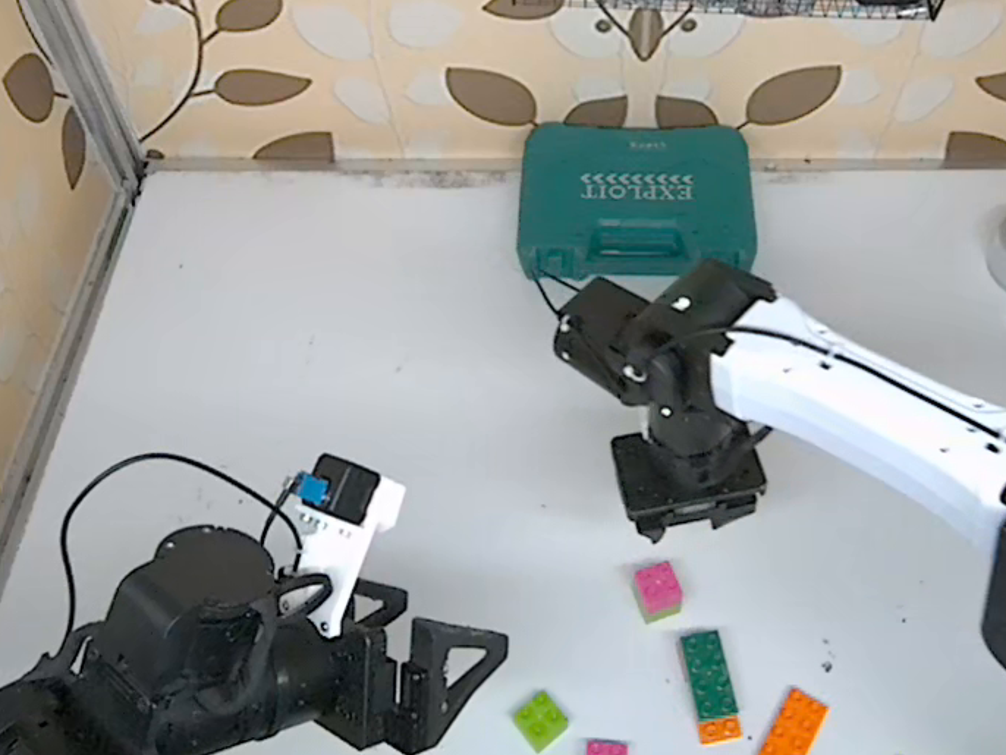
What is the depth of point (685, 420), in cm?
68.5
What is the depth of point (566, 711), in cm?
84.9
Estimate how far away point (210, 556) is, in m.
0.51
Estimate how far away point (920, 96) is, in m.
1.18
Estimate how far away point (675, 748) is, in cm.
83.4
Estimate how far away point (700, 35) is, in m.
1.13
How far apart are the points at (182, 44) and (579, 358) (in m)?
0.66
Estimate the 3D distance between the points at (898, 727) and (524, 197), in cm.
62.3
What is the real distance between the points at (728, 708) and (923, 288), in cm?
49.3
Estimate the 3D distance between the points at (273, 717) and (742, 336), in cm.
31.8
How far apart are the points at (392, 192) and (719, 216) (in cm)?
36.8
